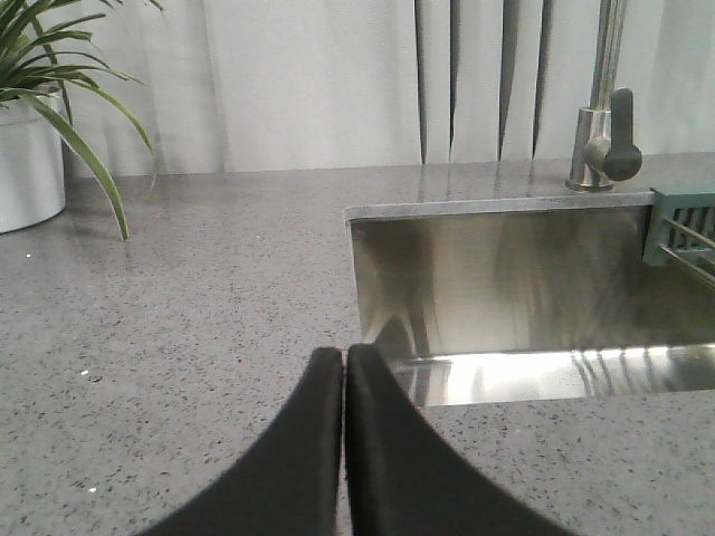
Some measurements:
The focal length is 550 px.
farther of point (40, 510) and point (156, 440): point (156, 440)
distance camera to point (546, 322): 26.1 inches
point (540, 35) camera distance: 28.2 inches
